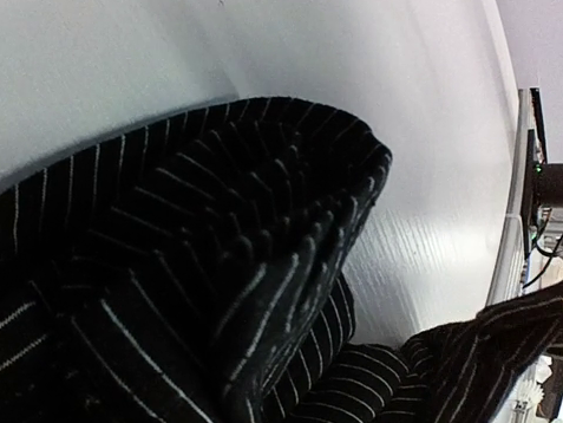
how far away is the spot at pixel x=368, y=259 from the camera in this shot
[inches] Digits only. 6.1
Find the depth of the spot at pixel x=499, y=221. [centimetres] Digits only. 37.9
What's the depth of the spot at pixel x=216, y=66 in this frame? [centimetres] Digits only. 9.7
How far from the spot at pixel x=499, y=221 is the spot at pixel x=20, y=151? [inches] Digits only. 16.6
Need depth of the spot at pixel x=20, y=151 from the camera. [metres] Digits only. 0.061
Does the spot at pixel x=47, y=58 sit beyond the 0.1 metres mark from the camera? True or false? False.
